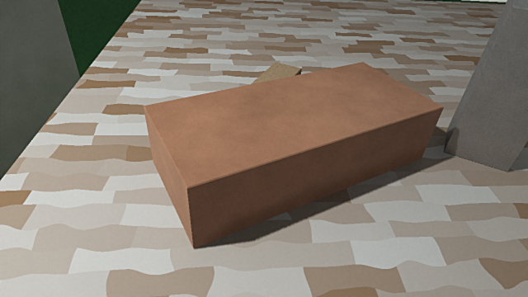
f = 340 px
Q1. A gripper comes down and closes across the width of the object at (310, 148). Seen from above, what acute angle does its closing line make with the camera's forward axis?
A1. about 29 degrees

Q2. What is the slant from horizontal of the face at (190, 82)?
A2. about 0 degrees

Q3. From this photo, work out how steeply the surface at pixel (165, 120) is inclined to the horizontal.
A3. about 0 degrees

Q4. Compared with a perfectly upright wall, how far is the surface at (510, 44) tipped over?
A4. about 0 degrees

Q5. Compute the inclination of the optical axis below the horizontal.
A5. about 37 degrees

